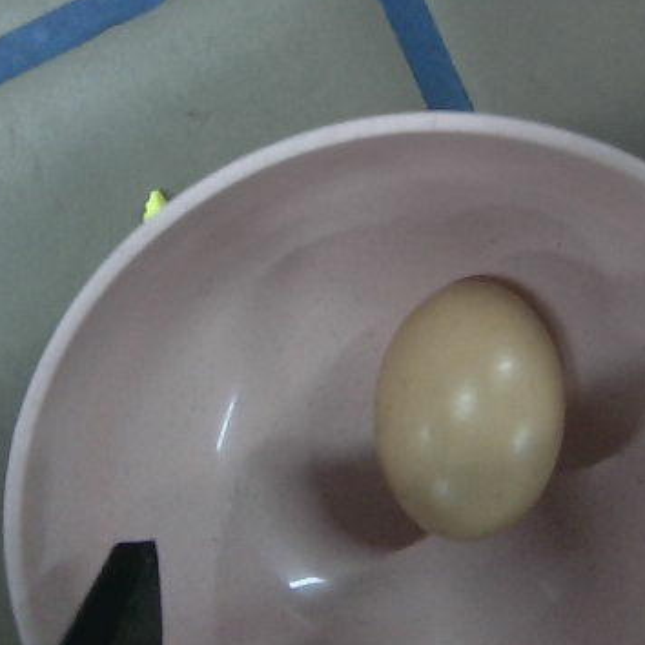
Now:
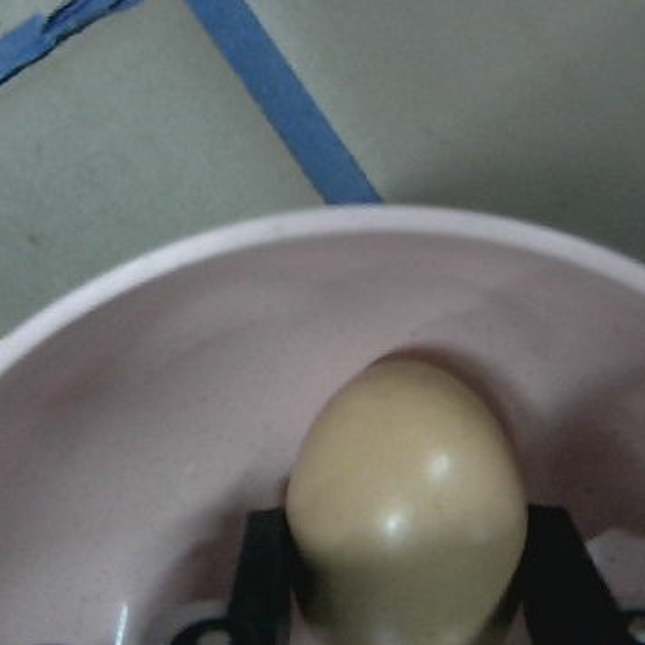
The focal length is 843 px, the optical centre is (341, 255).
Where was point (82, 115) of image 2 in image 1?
[249, 18]
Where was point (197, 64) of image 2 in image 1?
out of view
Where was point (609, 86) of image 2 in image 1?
out of view
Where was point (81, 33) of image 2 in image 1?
out of view
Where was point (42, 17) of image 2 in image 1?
out of view
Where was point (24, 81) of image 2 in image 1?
out of view
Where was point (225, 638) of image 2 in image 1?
on the gripper
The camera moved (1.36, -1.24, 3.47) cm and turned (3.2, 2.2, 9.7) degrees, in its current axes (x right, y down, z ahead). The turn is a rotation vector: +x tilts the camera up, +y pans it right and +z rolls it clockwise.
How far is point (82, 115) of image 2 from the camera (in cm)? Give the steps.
Same point in image 1: (249, 18)
Lens distortion: small
Without the rotation = (249, 18) rotated by (-3.2, -2.2, -9.7) degrees = (183, 88)
Disparity in x = 183 - 82 = 101 px
Pixels from centre = 183 - 341 = -158 px
Depth = (focal length · move right - pixels from centre · move ahead) / disparity = (843 · 1.36 - (-158) · 3.47) / 101 = (1146.48 - (-548.26)) / 101 = 1694.74 / 101 = 16.8 cm
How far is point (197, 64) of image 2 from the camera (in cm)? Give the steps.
Same point in image 1: out of view, so can't triangulate
Depth ≈ 16.8 cm
